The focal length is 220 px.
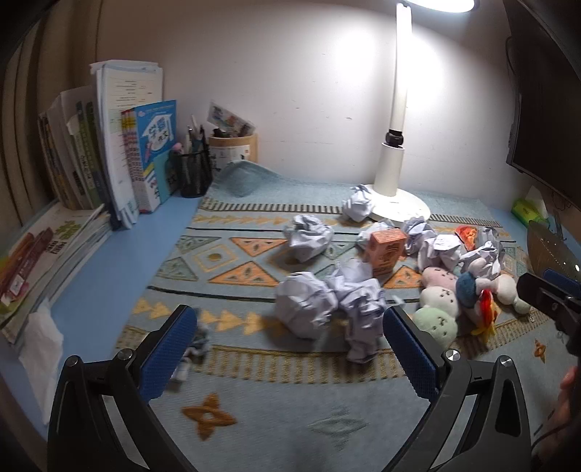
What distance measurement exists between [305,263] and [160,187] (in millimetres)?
338

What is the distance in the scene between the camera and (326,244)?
26.6 centimetres

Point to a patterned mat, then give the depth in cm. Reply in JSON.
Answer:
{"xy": [254, 399], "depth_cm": 14.0}

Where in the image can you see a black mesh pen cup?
(194,170)

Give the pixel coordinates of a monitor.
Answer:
(544, 109)

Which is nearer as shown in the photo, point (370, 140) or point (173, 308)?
point (173, 308)

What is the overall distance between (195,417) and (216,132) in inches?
16.96

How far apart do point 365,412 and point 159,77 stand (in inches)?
24.56

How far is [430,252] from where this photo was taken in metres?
0.24

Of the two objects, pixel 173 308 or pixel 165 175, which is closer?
pixel 173 308

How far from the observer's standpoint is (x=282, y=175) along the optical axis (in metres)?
0.47

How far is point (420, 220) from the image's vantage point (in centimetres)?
27.2

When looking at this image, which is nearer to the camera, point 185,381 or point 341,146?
point 185,381

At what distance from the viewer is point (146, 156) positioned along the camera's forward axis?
32.4 cm

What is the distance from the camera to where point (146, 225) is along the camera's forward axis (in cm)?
34.2

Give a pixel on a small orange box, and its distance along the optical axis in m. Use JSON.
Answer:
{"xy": [385, 250], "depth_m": 0.225}

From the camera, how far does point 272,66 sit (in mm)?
337

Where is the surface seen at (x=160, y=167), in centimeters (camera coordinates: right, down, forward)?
(-25.7, -15.1, 37.9)

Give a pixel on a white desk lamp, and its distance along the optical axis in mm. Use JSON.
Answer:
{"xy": [395, 174], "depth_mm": 377}

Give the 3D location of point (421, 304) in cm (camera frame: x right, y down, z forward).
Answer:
(14.1, 6.6, 20.0)

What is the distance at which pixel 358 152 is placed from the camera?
432mm

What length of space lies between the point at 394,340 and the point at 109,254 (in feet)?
1.26
